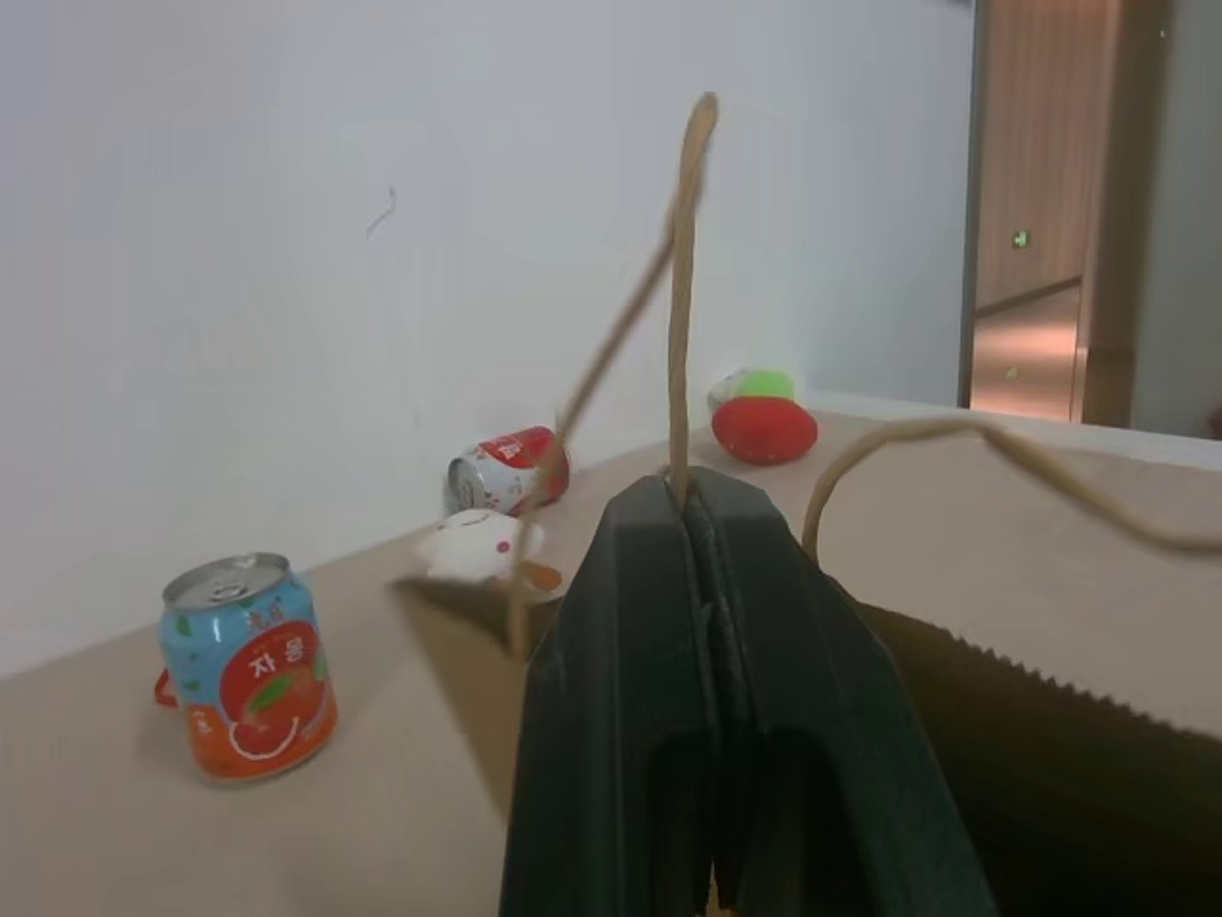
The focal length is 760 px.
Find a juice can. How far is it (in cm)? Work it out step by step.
Pixel: (245, 665)
Opposite edges: (216, 560), (265, 776)
Size in pixels = sqrt((265 - 216)^2 + (776 - 560)^2) = 221 px
Physical size ≈ 10.1 cm
Distance from the camera = focal length * physical size / size in pixels = 760 * 10.1 / 221 = 34.7 cm
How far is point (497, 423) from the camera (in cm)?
67.2
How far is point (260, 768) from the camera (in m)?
0.339
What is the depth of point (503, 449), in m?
0.637
